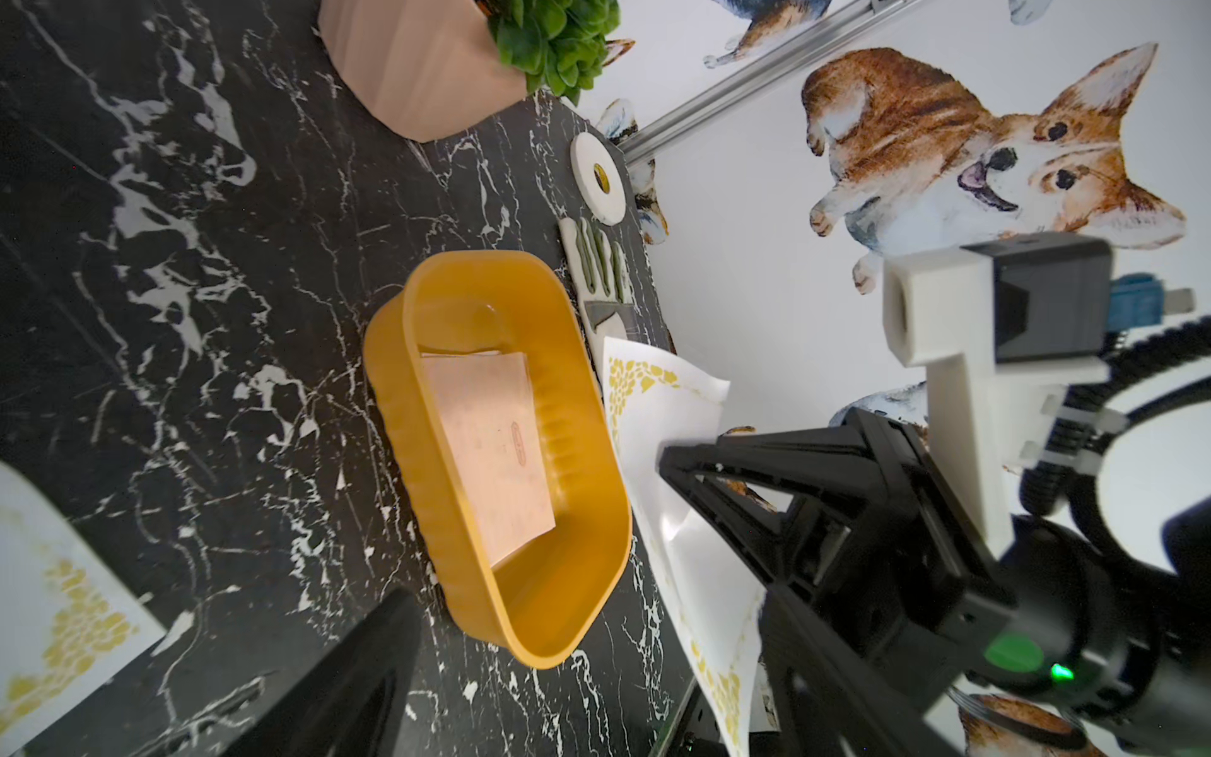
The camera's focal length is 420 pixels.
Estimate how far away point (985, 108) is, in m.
0.516
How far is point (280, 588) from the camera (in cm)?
20.1
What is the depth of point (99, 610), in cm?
15.1
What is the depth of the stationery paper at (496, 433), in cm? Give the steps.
Real size ≈ 13.6 cm
Endpoints: (472, 355), (529, 540)
Apparent size = sqrt((529 - 472)^2 + (540 - 355)^2) = 194 px
Depth = focal length * real size / apparent size = 420 * 13.6 / 194 = 29.4 cm
